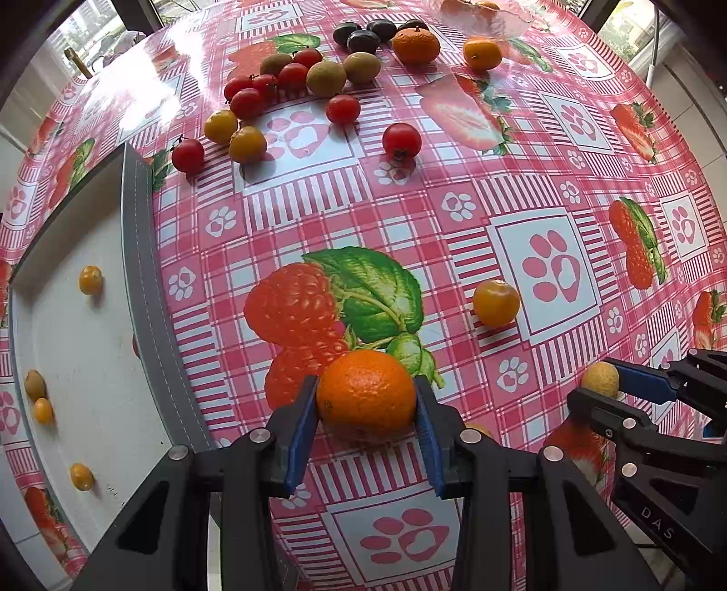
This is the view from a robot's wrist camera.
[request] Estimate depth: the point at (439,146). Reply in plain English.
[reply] 14.8 centimeters or so.
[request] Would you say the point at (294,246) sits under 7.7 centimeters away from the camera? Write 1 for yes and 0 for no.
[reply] 0
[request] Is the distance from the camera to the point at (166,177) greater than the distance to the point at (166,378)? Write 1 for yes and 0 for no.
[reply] 1
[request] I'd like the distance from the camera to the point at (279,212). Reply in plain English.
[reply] I'd estimate 13.9 centimeters.
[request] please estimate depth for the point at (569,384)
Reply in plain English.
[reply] The depth is 13.0 centimeters.
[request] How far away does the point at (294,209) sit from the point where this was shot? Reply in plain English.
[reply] Estimated at 14.0 centimeters.
